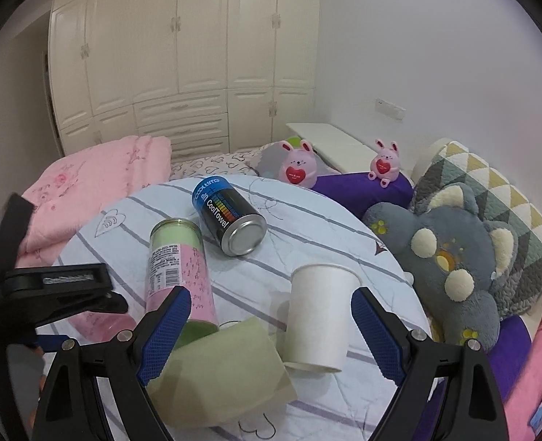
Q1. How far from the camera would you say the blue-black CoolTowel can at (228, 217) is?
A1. about 25.3 cm

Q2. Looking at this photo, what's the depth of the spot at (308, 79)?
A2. about 169.8 cm

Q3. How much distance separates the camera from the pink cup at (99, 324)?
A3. about 14.2 cm

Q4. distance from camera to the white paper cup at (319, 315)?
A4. about 16.2 cm

